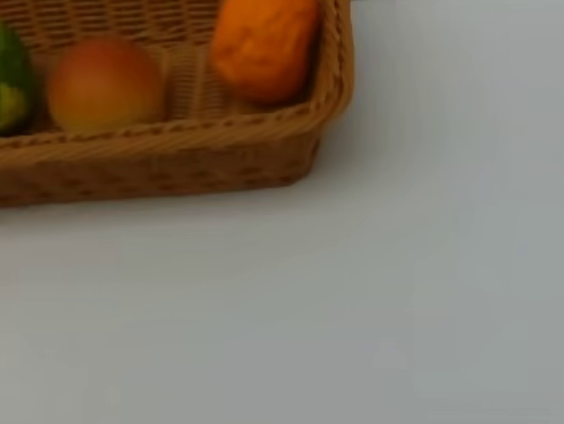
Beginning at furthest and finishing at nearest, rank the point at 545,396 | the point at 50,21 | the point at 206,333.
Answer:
the point at 50,21, the point at 206,333, the point at 545,396

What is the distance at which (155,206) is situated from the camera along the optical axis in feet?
1.825

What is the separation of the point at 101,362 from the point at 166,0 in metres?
0.266

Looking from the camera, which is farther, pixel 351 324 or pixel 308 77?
pixel 308 77

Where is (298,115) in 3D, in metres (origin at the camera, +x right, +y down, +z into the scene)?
(0.009, -0.049, 0.493)

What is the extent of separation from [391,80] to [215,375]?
243 millimetres

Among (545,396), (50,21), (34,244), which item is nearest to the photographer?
(545,396)

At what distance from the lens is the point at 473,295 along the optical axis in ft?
1.563

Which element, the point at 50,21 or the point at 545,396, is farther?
the point at 50,21

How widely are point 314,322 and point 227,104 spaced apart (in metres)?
0.177

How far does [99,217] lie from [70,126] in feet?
0.176

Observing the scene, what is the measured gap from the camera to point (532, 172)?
535 mm

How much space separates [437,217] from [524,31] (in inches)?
7.18

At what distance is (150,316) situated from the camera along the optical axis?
496 mm

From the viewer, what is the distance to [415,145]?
1.852 feet

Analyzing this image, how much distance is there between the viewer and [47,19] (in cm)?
64.4

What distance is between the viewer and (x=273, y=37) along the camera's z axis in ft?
1.754

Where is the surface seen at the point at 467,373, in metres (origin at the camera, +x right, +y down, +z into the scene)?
(0.087, 0.076, 0.443)

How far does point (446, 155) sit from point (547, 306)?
0.125m

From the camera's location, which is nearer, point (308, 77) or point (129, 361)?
point (129, 361)

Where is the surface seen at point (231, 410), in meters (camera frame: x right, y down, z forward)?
(-0.023, 0.093, 0.447)

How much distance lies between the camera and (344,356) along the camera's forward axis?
0.460m

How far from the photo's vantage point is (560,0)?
651 millimetres
